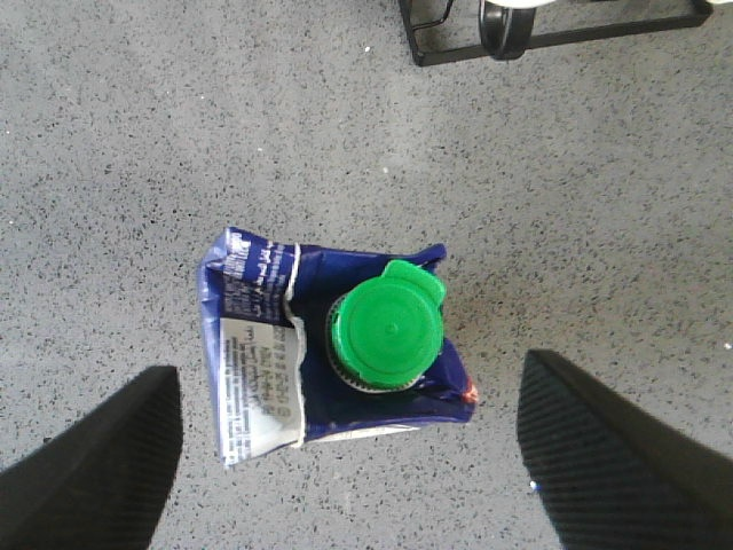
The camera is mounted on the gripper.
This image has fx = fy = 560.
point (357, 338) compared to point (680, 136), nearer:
point (357, 338)
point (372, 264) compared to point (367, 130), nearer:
point (372, 264)
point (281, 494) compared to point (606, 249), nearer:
point (281, 494)
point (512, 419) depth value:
35.5 centimetres
